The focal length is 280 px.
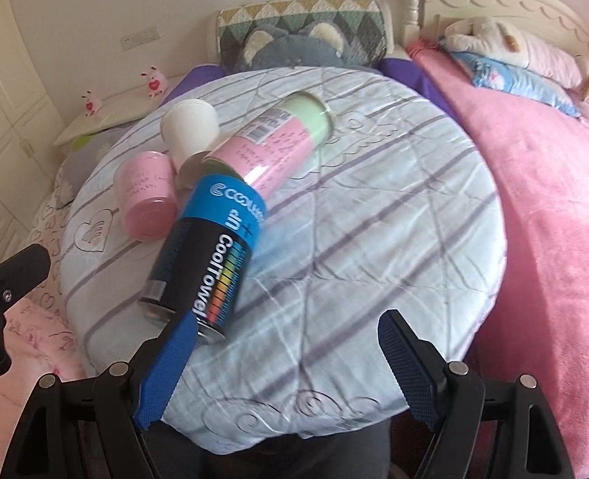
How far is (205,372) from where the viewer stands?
0.565 ft

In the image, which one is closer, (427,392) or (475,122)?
(427,392)

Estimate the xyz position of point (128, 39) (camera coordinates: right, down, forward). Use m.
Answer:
(-0.878, -1.077, 0.985)

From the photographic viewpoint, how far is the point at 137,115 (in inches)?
39.73

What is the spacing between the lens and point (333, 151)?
293mm

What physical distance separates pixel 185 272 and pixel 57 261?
1106 mm

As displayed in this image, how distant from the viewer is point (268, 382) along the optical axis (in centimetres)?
16.6

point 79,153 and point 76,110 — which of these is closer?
point 79,153

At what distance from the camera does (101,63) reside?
1.076m

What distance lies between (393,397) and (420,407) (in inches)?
4.24

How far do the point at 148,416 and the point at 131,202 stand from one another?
0.197 meters

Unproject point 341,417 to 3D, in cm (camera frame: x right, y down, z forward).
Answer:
(3.3, 12.1, 15.9)

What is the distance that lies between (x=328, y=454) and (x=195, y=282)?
0.271 meters

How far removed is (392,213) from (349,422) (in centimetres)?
17.6

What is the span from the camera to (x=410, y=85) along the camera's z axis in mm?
676

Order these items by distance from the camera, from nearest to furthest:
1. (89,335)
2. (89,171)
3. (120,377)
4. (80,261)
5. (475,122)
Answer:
(120,377)
(89,335)
(80,261)
(475,122)
(89,171)

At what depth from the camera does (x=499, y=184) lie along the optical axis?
46.5 cm

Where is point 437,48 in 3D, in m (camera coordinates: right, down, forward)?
(0.643, -0.847, 0.885)

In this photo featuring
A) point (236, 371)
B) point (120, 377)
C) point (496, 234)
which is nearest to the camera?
point (120, 377)

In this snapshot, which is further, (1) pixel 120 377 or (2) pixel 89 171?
(2) pixel 89 171

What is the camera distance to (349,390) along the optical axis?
16.0 cm

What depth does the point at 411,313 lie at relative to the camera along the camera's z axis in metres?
0.180

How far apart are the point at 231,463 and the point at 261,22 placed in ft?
4.296
